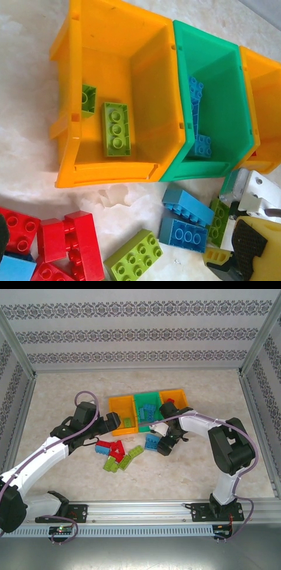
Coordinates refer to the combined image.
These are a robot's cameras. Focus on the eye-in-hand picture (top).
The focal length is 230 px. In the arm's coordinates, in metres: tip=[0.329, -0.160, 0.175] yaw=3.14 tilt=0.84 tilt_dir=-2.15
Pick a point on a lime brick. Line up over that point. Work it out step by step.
Lime brick: pixel (136, 257)
Where the gripper would land: (33, 206)
Error right in the picture ≈ 0.106 m
Error up in the picture ≈ -0.056 m
Picture right, in the arm's axes = (cos(yaw), sin(yaw)) = (cos(3.14), sin(3.14)) = (-1.000, 0.002)
Picture up, in the arm's axes = (-sin(yaw), cos(yaw)) = (-0.002, -1.000)
Move = error right × picture right + error up × picture up = 0.106 × (-1.000, 0.002) + (-0.056) × (-0.002, -1.000) = (-0.106, 0.056) m
Goal = tip + move = (0.329, -0.160) + (-0.106, 0.056) = (0.223, -0.104) m
Distance to move = √((-0.106)² + 0.056²) = 0.120 m
Lined up to begin with (within 0.02 m)? 0.120 ≥ 0.02, so no
